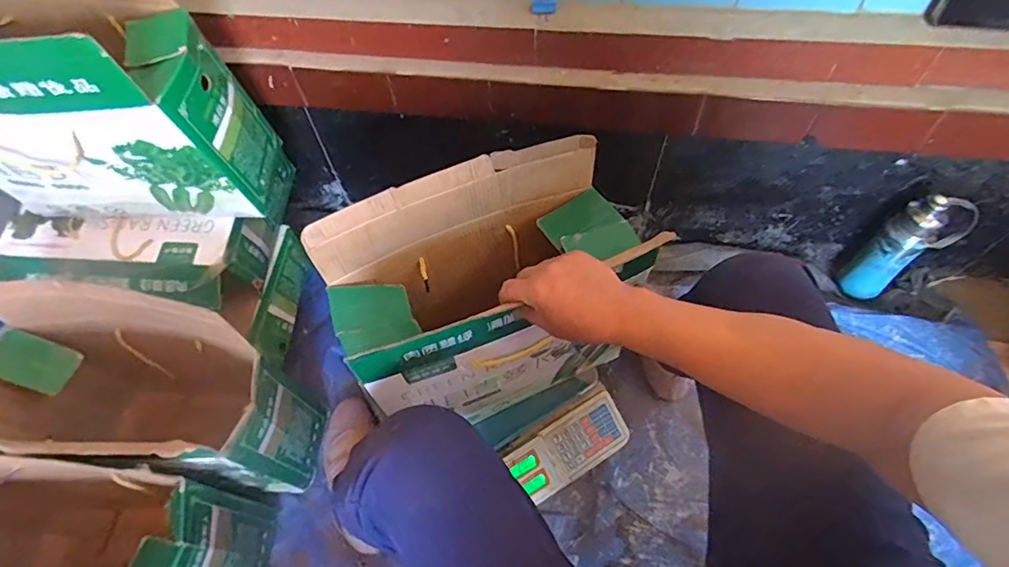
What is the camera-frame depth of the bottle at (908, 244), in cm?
86.1
